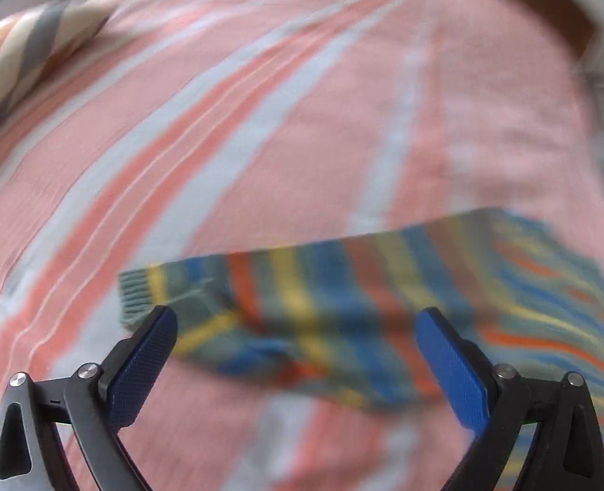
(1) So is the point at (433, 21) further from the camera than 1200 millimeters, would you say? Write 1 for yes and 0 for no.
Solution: 0
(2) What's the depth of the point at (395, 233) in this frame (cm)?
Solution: The depth is 20.2 centimeters.
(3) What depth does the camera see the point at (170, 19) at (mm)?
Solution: That's 284 millimeters.
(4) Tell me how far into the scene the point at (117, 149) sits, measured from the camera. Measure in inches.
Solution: It's about 7.2 inches away.
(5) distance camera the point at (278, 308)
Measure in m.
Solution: The depth is 0.162 meters.
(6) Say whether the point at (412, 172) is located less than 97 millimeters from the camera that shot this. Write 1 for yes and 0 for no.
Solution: 0
